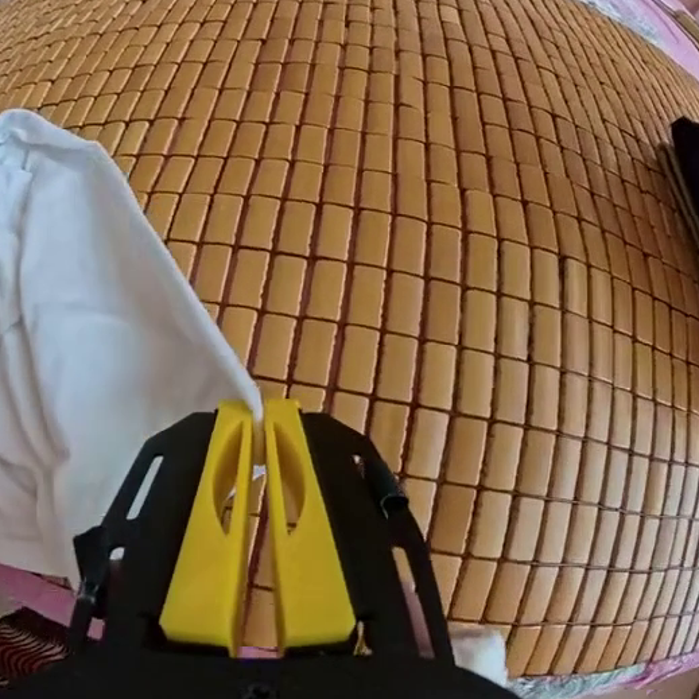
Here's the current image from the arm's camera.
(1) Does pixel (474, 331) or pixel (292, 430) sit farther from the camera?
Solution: Pixel (474, 331).
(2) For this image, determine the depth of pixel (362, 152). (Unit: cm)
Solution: Roughly 24.7 cm.
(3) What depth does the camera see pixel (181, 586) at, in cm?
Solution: Roughly 5.4 cm.
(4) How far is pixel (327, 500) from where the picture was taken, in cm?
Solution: Roughly 7.8 cm.
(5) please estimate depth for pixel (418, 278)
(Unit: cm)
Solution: Roughly 22.2 cm.
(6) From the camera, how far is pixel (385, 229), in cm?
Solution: Roughly 22.8 cm.
